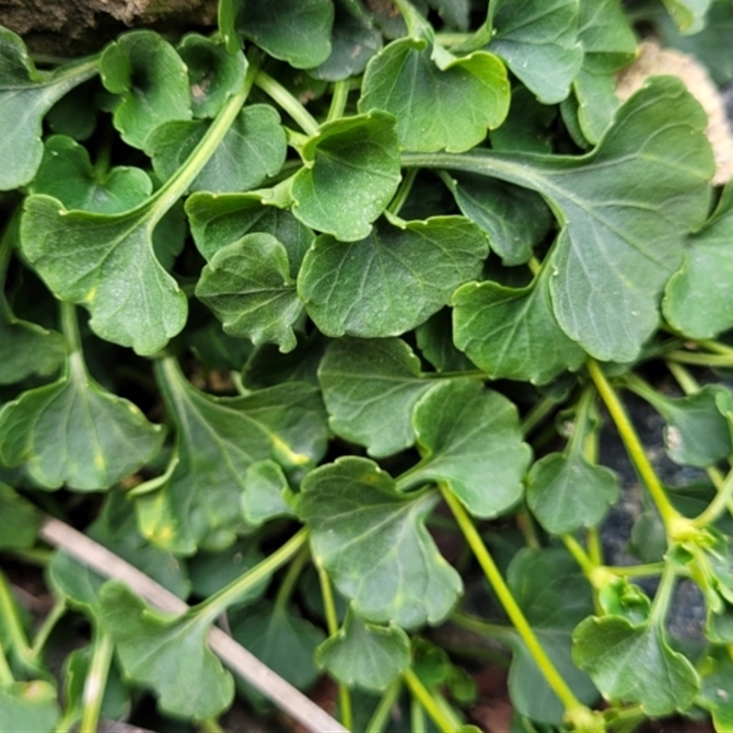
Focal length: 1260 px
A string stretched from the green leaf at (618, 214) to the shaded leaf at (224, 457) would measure 6.7 cm.
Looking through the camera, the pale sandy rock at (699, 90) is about 19.1 cm away.
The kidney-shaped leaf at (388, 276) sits 16.8 cm from the camera.
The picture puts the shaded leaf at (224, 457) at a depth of 18.7 cm.
